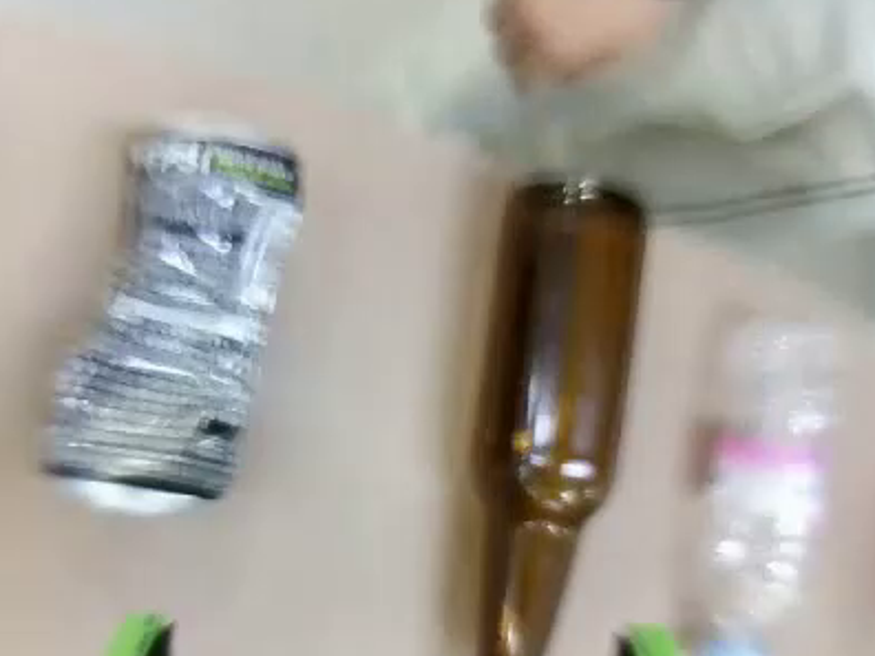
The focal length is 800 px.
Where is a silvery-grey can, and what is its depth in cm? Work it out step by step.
Position in the image: (153, 396)
Endpoints: (123, 510), (221, 133)
Apparent size = √((221 - 123)² + (510 - 133)²) = 390 px
Physical size ≈ 10.7 cm
Distance = focal length × physical size / apparent size = 800 × 10.7 / 390 = 21.9 cm
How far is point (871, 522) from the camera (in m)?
0.42
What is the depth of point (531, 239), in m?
0.27
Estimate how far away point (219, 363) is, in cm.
22.4
